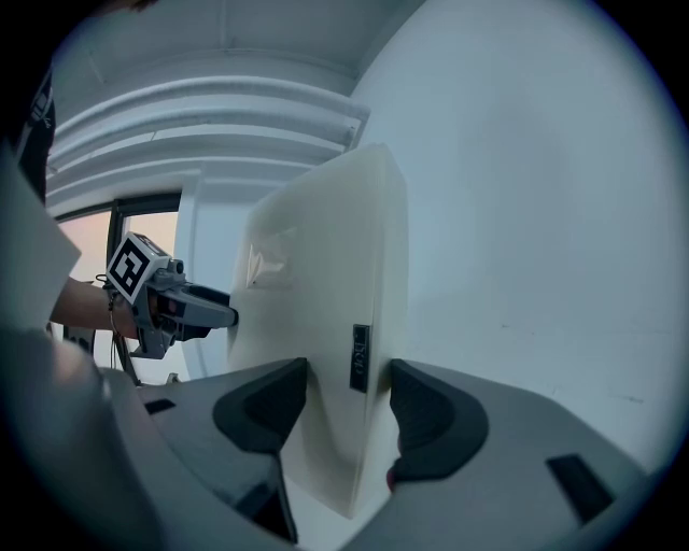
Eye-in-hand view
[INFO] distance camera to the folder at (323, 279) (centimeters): 11
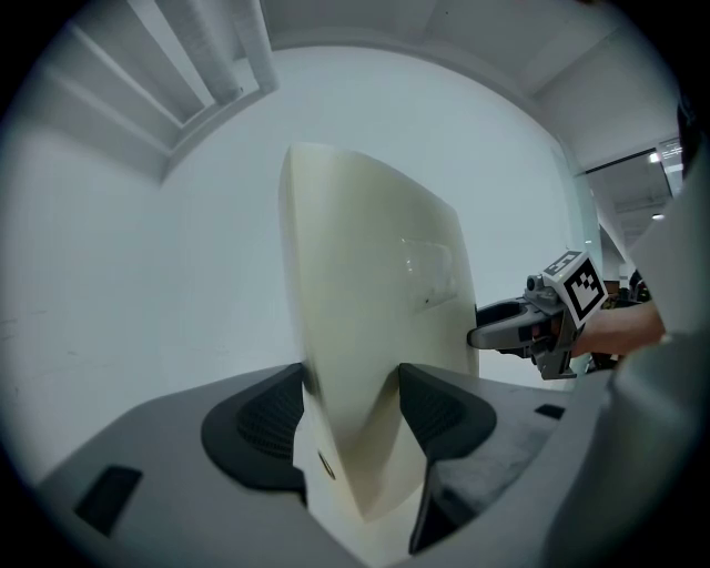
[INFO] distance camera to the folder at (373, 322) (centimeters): 10
